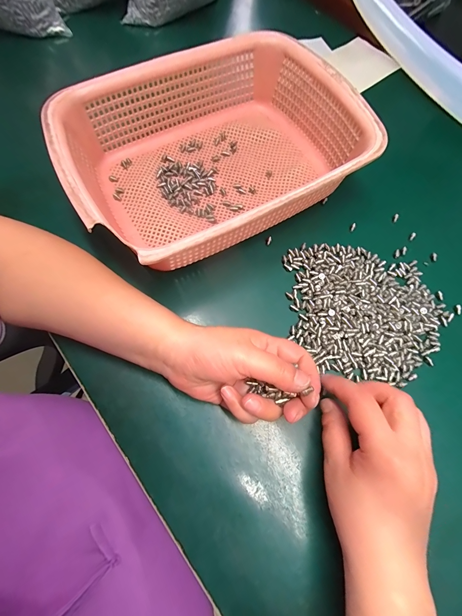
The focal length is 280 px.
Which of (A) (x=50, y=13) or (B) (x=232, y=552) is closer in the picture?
(B) (x=232, y=552)

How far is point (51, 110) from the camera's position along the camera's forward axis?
27.1 centimetres

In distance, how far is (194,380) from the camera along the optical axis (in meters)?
0.223

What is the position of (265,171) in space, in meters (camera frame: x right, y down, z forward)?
(0.043, -0.168, 0.349)

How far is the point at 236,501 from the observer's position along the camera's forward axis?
23.2 centimetres

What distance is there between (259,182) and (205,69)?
136 millimetres

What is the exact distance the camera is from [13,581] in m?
0.157

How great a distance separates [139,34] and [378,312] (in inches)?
21.55

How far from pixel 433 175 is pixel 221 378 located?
38.8 centimetres

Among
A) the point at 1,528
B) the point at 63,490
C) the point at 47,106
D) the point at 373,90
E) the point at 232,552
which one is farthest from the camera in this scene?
the point at 373,90

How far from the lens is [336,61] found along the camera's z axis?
0.441 meters

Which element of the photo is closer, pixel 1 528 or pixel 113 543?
pixel 1 528

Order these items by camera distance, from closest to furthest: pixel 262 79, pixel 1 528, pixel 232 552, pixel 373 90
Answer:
pixel 1 528 → pixel 232 552 → pixel 262 79 → pixel 373 90

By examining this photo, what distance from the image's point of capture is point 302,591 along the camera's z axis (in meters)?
0.210

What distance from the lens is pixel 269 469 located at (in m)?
0.242

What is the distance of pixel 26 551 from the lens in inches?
6.62

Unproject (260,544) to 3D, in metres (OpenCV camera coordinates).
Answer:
(0.023, 0.185, 0.222)

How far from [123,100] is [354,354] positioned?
1.173 feet

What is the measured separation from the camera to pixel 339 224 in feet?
1.075

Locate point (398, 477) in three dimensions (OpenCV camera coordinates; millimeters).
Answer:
(106, 108, 180)

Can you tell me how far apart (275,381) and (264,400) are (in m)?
0.020

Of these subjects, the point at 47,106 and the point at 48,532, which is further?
the point at 47,106

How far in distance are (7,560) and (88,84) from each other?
1.267 feet
